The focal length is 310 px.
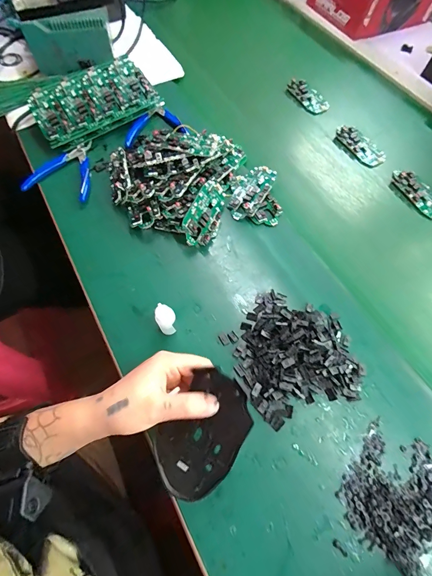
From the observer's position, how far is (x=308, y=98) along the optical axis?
22.83 inches

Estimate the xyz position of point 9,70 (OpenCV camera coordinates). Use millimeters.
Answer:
(-406, -429, 578)

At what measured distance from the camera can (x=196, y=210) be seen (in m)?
0.415

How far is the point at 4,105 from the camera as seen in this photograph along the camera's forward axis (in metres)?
0.534

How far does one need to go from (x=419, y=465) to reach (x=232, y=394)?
0.217 metres

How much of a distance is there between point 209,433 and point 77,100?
53.8 cm

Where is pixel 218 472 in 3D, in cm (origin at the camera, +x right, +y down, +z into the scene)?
(0.2, 16.0, 28.2)

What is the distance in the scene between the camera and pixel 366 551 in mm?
307

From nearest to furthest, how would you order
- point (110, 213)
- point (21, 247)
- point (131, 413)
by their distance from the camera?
1. point (131, 413)
2. point (110, 213)
3. point (21, 247)

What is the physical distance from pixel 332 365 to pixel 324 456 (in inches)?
3.64

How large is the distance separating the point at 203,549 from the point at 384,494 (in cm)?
18.2

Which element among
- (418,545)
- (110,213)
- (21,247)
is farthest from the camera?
(21,247)

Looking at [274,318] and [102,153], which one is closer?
[274,318]

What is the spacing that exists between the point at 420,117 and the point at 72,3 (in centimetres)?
66.7

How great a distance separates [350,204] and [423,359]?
0.801ft

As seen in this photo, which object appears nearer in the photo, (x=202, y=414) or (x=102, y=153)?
(x=202, y=414)

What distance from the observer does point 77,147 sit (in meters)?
0.493

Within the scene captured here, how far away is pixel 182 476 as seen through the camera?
29.0cm

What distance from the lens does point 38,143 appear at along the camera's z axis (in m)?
0.554

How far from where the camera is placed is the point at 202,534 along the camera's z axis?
12.08 inches

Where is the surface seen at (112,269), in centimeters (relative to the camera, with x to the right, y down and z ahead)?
(-14.0, -2.7, 41.6)

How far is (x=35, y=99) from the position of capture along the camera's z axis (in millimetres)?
487

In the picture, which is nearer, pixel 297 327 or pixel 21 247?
pixel 297 327
